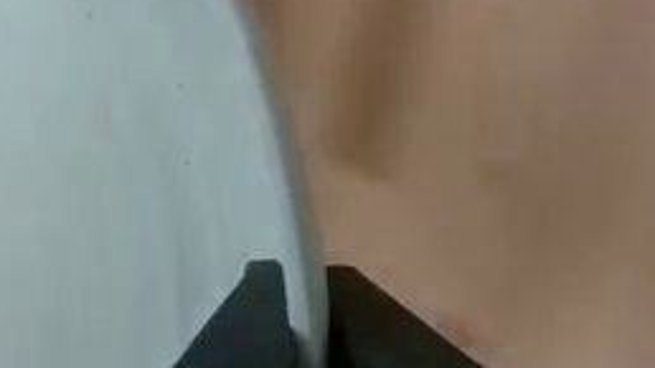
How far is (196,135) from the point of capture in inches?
4.59

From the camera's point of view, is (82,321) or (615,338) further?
(615,338)

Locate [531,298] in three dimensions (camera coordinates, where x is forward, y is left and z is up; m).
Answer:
(0.282, -0.067, -0.038)

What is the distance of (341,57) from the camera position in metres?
0.30

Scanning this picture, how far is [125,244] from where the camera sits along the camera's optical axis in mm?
129

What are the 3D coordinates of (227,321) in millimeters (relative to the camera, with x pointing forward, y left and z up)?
(85, 11, -14)

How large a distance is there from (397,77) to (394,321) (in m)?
0.21

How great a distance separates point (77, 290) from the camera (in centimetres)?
13.4

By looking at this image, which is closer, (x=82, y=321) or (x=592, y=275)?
(x=82, y=321)

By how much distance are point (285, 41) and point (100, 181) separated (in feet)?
0.61

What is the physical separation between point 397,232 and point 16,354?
6.87 inches

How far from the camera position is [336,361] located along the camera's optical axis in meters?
0.09

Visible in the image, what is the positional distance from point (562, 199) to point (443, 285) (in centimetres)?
4.9

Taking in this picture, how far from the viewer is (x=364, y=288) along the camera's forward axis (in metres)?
0.10

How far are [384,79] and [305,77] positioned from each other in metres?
0.03

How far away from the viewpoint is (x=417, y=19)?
0.958ft

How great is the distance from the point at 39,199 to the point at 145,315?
0.093ft

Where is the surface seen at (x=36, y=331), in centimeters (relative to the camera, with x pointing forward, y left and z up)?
(13.8, 5.0, -2.6)

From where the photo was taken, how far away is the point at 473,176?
0.29m

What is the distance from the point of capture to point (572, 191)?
0.911 ft
